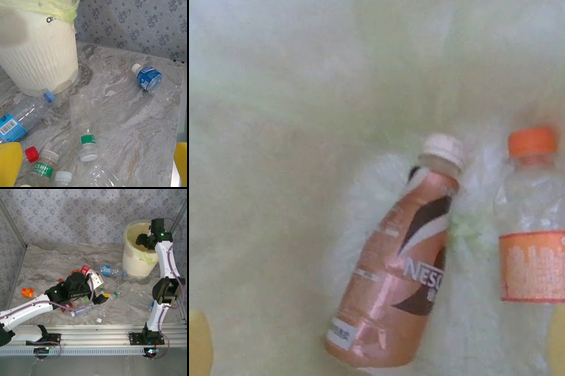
What is the forward (approach-axis) distance from the jaw tips to the orange cap @ 534,143? Tell me briefly. -> About 0.204 m, forward only.
Checking alignment with the orange cap @ 534,143: does the arm go left or right? Answer in a sentence. -> For the orange cap @ 534,143, it's right.
